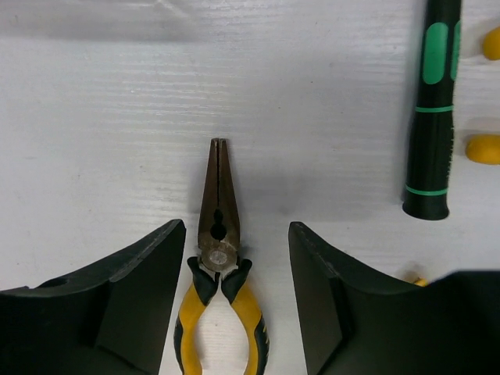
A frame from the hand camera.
To swap the yellow-handled pliers at (219, 262) and the black-and-green screwdriver at (431, 137), which way should someone at the camera slide the black-and-green screwdriver at (431, 137), left or right? left
Which direction, left or right in the image, do you nudge the black-and-green screwdriver at (431, 137) to move it farther from the yellow-handled pliers at (219, 262)? right
